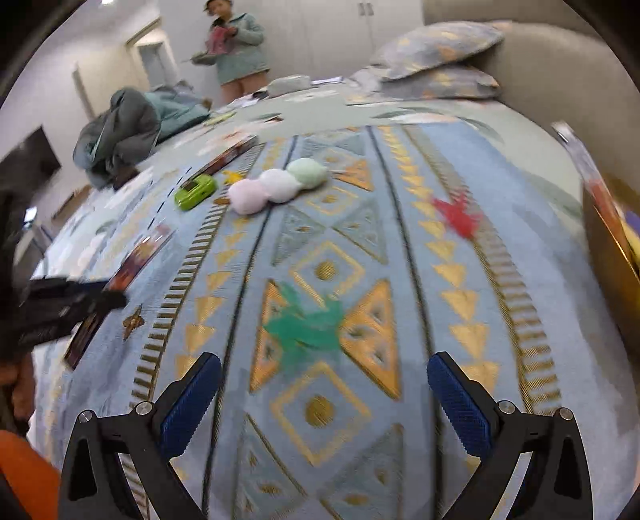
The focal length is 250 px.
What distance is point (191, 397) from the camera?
0.247ft

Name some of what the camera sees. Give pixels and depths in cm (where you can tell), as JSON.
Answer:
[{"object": "green case", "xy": [195, 192], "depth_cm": 28.8}, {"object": "person", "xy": [236, 48]}, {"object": "small yellow toy", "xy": [233, 176], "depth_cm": 28.5}, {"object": "green star-shaped toy", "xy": [306, 326], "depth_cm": 15.7}, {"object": "red star toy", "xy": [458, 216], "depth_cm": 19.4}, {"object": "pastel plush", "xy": [278, 184], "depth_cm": 24.6}]

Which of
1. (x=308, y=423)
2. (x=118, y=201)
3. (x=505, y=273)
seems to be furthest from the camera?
(x=118, y=201)

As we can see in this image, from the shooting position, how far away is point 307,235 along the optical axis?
0.212 m

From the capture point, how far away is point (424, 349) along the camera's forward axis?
13.2cm

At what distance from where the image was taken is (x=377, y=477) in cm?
9.4

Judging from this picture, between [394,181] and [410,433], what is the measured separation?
0.775 feet

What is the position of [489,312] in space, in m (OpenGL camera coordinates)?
(0.109, -0.019, -0.135)

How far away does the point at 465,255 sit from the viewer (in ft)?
0.549

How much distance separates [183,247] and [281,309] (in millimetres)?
158

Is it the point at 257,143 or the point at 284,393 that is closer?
the point at 284,393

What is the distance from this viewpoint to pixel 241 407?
13.0cm

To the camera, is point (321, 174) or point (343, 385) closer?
point (343, 385)

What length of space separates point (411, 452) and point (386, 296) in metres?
0.099

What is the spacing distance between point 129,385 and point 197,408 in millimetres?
135

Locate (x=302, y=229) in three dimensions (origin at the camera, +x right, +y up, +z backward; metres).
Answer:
(-0.018, 0.048, -0.218)

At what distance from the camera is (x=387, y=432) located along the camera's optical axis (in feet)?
0.355

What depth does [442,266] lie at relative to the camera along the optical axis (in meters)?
0.166
